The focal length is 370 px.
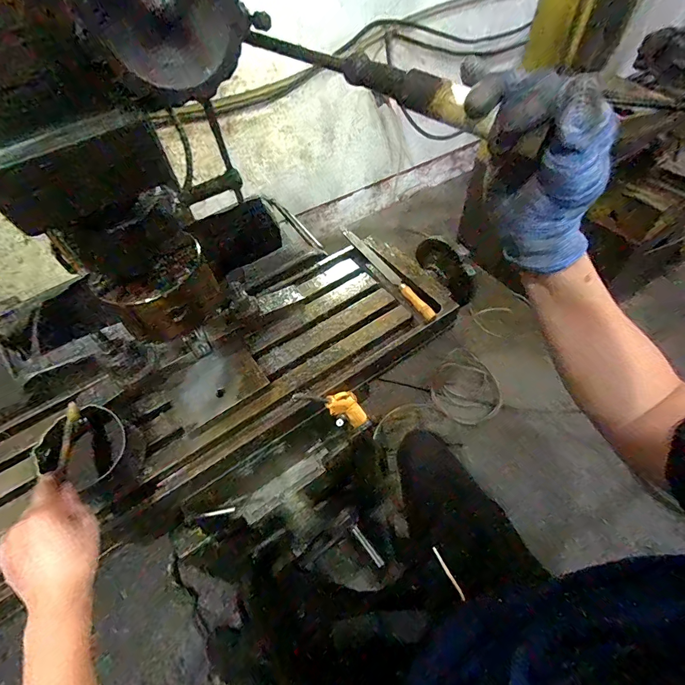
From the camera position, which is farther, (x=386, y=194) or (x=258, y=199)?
(x=386, y=194)

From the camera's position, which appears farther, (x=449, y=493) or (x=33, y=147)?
(x=449, y=493)

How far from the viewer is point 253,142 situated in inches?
60.63

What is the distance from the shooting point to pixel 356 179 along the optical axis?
1.98m

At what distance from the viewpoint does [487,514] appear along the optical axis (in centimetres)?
64.1

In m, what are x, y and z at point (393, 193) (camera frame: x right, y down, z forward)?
(0.297, -0.860, 2.142)

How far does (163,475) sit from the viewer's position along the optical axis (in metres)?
0.49

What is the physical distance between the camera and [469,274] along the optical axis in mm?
693

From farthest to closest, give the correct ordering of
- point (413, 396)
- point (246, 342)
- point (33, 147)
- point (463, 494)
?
1. point (413, 396)
2. point (463, 494)
3. point (246, 342)
4. point (33, 147)

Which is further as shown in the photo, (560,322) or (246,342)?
(246,342)

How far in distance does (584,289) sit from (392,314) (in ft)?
1.13

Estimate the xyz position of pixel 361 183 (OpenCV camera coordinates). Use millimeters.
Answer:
(102, -858, 2006)

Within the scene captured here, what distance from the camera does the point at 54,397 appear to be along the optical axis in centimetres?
60.0

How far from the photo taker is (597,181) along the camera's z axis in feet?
0.70

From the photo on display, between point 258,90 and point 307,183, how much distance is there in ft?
1.55

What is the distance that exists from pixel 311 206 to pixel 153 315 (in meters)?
1.57

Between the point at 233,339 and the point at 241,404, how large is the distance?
10.2 cm

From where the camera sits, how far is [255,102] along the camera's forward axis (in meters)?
1.44

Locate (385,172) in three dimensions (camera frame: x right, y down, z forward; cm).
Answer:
(23.1, -92.4, 201.0)

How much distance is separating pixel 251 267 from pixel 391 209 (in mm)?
1746

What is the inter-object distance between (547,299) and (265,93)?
153.6 cm

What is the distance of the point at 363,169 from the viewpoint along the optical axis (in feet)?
6.40

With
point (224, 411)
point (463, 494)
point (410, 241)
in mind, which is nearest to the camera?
point (224, 411)
